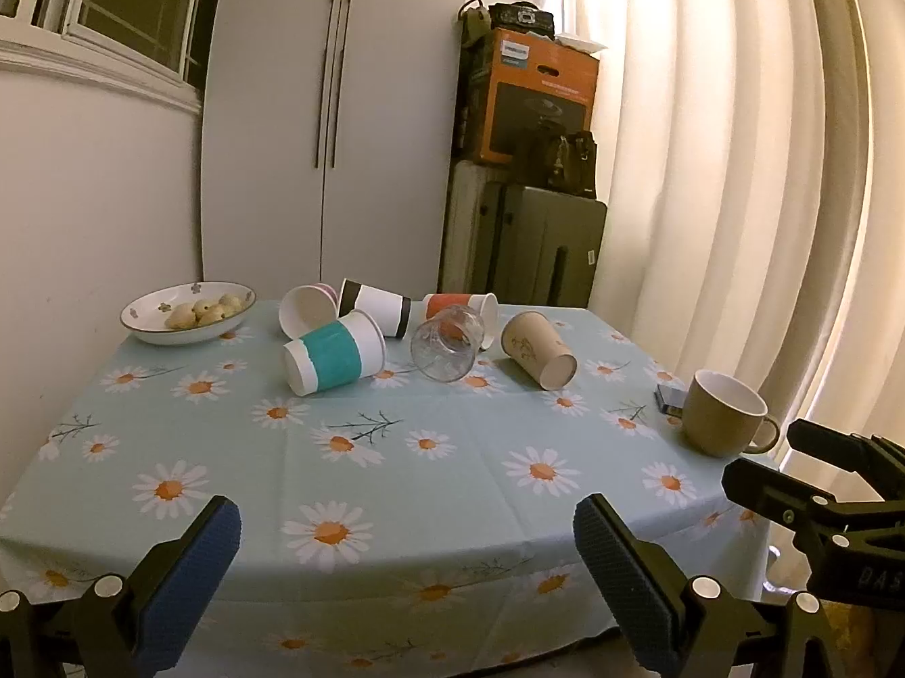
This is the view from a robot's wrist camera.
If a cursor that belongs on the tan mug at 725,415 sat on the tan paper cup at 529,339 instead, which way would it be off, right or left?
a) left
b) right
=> a
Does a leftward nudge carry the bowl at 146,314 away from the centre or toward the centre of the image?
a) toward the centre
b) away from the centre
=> b
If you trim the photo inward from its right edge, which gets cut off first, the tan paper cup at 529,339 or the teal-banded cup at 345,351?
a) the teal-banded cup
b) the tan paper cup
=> b
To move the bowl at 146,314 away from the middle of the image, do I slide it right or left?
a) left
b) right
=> a
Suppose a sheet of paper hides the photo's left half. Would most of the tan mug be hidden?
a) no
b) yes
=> a
